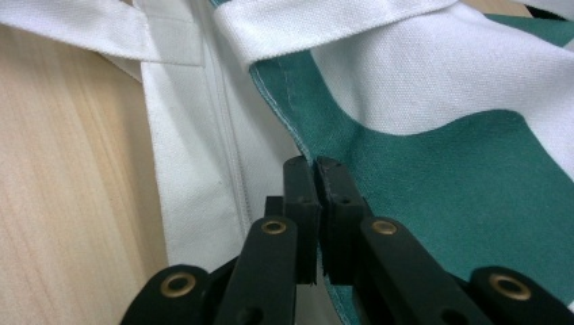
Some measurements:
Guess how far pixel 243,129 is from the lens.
around 0.133m
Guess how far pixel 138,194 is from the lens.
around 0.125m
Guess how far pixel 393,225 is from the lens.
around 0.072m
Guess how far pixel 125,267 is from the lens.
around 0.113m
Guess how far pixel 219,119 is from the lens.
around 0.132m
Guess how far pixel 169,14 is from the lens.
around 0.138m
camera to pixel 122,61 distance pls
around 0.134m
